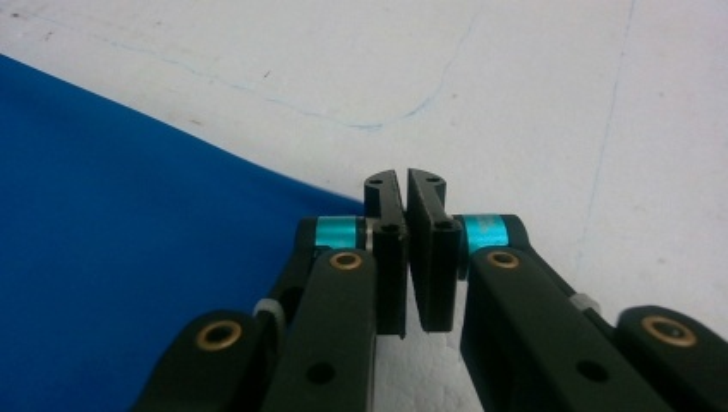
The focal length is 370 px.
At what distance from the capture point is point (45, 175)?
0.139 metres

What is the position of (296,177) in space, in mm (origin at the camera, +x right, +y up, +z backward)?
(-26, 11, -145)

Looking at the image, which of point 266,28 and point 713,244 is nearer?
point 713,244

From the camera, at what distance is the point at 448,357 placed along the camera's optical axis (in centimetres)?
11.1

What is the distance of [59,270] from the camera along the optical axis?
12.1 cm

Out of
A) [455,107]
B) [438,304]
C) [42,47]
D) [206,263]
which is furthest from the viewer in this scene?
[42,47]

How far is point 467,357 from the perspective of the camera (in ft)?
0.252

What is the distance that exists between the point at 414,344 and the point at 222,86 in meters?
0.139

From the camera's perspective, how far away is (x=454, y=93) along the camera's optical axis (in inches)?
6.55

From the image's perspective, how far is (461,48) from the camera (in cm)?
18.2

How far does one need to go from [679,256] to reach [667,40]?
122 millimetres

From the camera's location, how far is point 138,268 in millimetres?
121

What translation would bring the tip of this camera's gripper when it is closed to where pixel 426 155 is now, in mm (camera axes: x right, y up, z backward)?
(16, 27, -37)

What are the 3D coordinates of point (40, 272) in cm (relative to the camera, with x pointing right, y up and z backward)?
(-10.5, -2.2, -12.1)

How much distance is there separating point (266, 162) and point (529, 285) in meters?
0.112

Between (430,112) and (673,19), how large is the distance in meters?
0.146

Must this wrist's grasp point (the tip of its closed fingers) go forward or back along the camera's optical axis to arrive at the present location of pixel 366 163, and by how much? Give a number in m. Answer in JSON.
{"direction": "forward", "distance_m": 0.035}

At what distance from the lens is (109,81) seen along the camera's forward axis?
0.175 m

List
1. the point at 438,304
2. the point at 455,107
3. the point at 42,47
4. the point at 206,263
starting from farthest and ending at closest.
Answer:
1. the point at 42,47
2. the point at 455,107
3. the point at 206,263
4. the point at 438,304

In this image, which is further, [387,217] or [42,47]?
[42,47]

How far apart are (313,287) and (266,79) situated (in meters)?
0.135

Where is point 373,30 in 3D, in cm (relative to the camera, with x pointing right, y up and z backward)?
(0.5, 9.0, -19.0)

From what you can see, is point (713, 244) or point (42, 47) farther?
point (42, 47)

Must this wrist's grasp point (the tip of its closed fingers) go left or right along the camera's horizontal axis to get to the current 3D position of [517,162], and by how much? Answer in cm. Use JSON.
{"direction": "right", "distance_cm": 5.2}

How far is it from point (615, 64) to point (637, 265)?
0.341 ft

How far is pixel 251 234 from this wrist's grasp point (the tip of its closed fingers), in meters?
0.051

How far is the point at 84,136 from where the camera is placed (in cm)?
15.0
